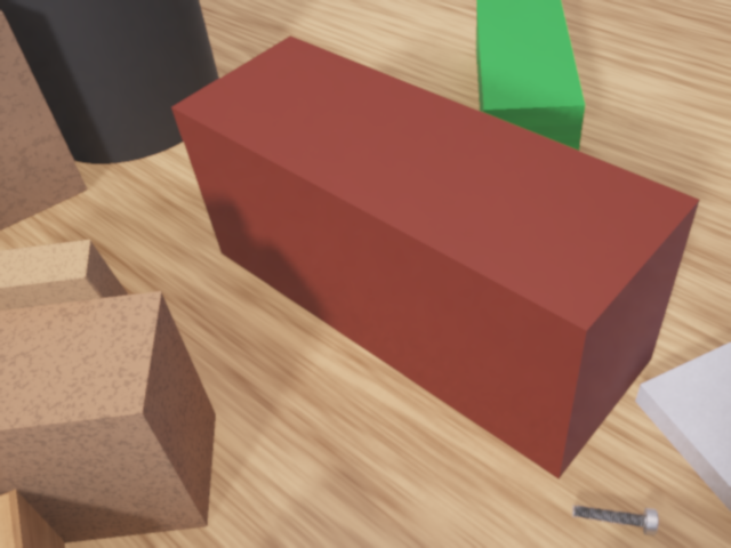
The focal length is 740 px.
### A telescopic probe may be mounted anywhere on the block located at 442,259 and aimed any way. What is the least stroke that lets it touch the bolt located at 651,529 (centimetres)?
1.0cm.

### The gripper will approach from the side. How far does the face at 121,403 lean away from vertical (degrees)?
90 deg.

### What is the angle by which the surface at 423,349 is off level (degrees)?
90 deg.

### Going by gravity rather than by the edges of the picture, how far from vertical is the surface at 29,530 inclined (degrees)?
0 deg.

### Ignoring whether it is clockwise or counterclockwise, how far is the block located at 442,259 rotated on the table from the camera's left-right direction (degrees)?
42 deg.

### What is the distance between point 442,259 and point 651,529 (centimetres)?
9.7cm.

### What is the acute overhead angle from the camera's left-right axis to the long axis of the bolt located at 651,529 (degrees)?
12 deg.

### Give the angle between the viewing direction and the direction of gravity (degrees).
44 deg.

